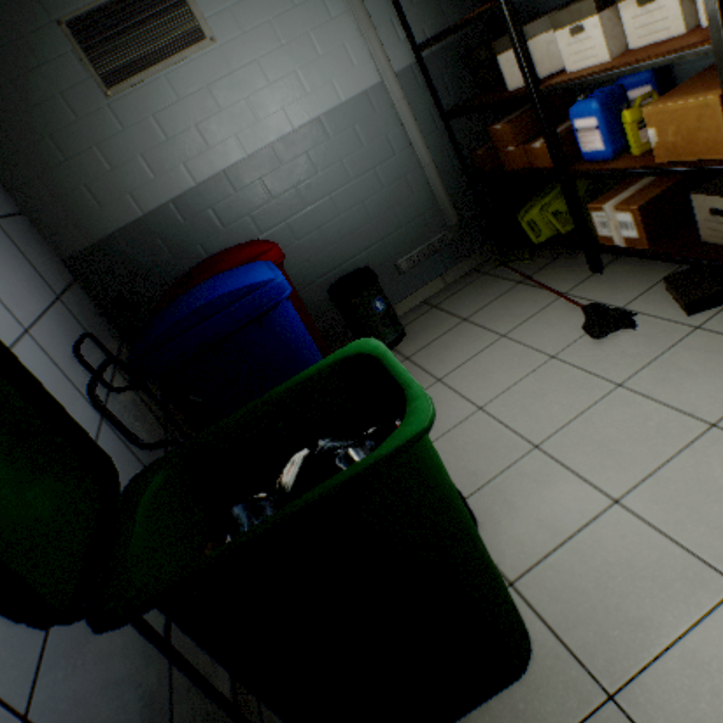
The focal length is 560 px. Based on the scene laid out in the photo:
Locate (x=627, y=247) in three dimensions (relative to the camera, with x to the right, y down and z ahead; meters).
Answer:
(1.55, -0.67, 3.18)

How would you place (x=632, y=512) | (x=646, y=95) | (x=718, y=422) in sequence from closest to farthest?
(x=632, y=512) → (x=718, y=422) → (x=646, y=95)

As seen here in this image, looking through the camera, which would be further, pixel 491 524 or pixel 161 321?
pixel 161 321

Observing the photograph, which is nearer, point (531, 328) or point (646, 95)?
point (646, 95)

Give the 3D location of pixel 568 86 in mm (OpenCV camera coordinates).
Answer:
(1078, -1432, 2837)

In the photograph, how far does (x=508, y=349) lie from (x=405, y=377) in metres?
2.10

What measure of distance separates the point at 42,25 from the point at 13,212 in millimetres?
1121

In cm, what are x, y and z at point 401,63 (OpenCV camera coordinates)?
(30, -218, 405)

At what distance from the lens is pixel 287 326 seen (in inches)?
106

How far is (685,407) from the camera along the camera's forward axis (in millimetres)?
2258

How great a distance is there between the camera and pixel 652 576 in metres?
1.75

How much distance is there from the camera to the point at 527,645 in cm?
161

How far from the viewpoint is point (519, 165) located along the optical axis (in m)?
3.73

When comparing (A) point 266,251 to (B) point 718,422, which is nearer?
(B) point 718,422

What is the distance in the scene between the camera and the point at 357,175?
13.7 feet

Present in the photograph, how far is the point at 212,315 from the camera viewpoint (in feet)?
8.47

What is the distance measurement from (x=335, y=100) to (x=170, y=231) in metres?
1.49

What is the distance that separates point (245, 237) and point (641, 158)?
8.51 feet

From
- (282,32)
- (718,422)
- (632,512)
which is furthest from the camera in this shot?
(282,32)

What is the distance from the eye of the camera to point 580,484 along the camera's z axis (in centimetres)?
220

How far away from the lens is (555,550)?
79.2 inches

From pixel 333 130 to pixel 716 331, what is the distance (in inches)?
112

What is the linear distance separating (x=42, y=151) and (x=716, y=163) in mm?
3725
